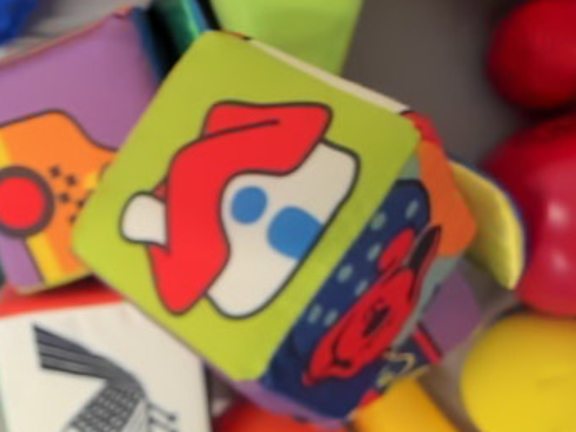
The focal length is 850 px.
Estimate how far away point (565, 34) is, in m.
0.321
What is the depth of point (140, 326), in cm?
31.5
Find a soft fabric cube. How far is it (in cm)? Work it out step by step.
Location: (101, 394)
Opposite edges: (0, 396), (201, 372)
Apparent size = √((201 - 0)² + (396 - 372)²) = 202 px
Real size ≈ 7.8 cm
Distance = focal length × real size / apparent size = 850 × 7.8 / 202 = 32.8 cm
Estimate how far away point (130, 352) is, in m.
0.319
